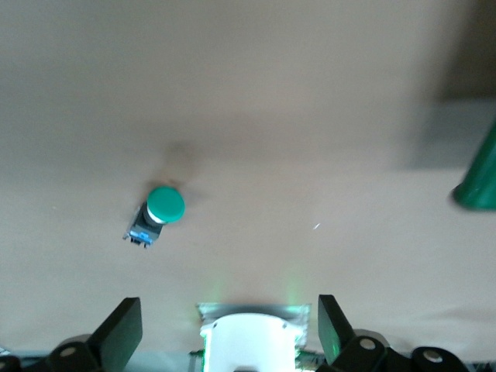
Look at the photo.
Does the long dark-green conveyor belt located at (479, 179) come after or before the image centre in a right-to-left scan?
Before
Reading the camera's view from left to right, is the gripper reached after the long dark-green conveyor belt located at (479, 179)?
No
